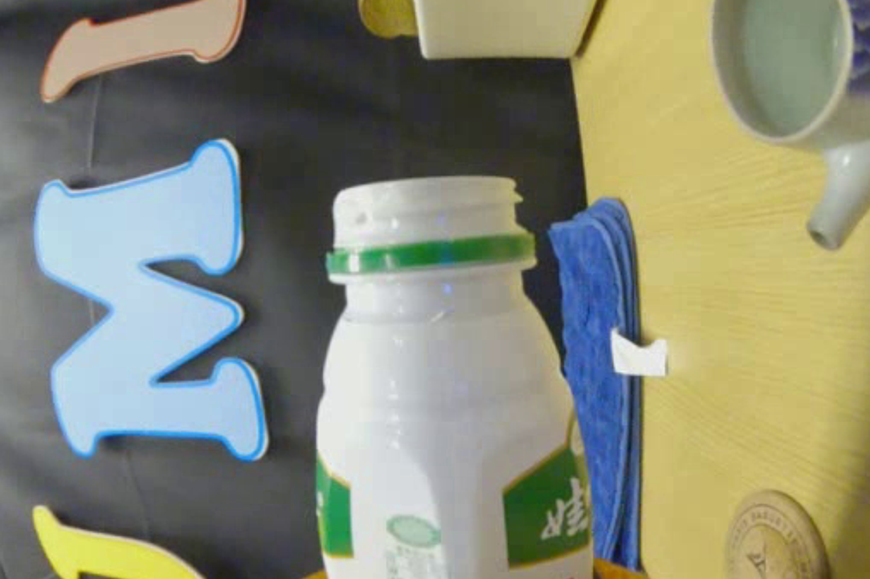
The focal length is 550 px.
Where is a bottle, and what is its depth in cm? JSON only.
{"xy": [450, 448], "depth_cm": 8.8}
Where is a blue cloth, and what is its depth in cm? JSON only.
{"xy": [595, 243], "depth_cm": 43.5}
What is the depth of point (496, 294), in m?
0.094
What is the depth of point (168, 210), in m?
0.543
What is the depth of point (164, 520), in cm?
58.1
